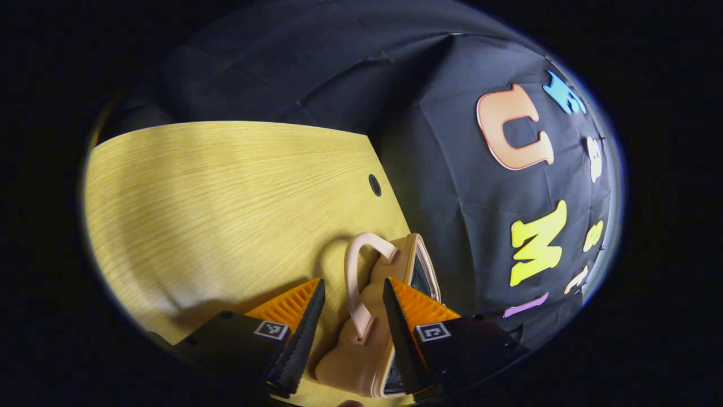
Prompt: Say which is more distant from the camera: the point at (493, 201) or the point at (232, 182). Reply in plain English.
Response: Ranking the point at (493, 201) and the point at (232, 182) by depth, the farther comes out as the point at (493, 201).

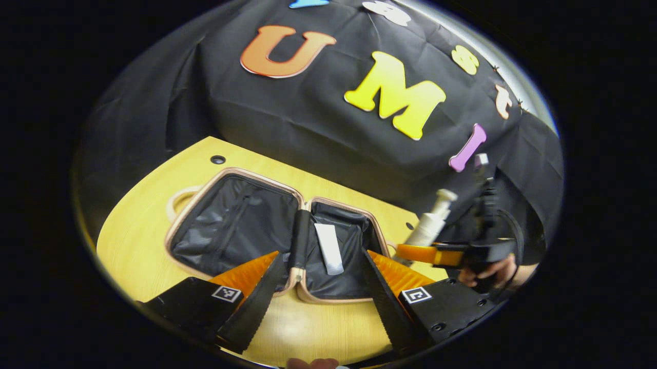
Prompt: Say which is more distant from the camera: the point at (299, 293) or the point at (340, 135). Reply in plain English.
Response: Ranking the point at (299, 293) and the point at (340, 135) by depth, the farther comes out as the point at (340, 135).

